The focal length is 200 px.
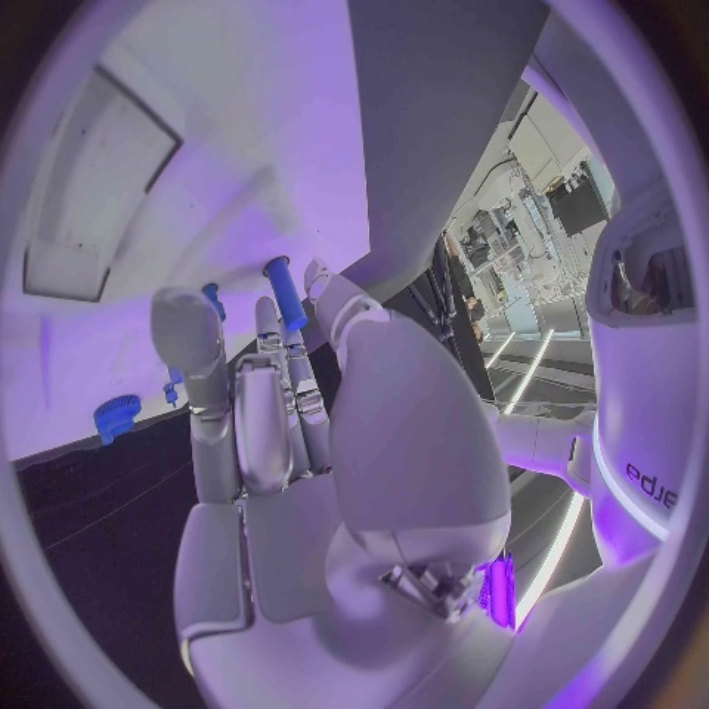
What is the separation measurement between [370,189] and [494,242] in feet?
12.398

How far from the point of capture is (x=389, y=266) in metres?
0.336

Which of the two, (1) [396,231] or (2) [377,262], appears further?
(2) [377,262]

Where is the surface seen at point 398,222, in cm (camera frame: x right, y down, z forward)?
(5.8, -12.0, 20.6)

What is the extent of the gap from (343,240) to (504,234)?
3823 mm

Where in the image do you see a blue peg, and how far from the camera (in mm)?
[284,293], 130 mm

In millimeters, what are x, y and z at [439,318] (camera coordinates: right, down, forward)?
(322, -98, 650)

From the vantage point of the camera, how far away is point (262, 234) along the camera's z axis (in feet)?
0.355

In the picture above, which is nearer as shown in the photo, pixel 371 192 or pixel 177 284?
pixel 177 284

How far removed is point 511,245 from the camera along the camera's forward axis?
246.3 centimetres

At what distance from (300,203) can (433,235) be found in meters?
0.294

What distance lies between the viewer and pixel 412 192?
16.5 cm

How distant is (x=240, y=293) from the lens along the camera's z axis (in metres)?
0.142

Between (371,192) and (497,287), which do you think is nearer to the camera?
(371,192)

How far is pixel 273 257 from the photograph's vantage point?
5.29 inches

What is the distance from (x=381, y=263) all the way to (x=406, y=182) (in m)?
0.154

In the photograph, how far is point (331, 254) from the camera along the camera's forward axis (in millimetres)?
187

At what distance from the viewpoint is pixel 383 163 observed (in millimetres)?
113
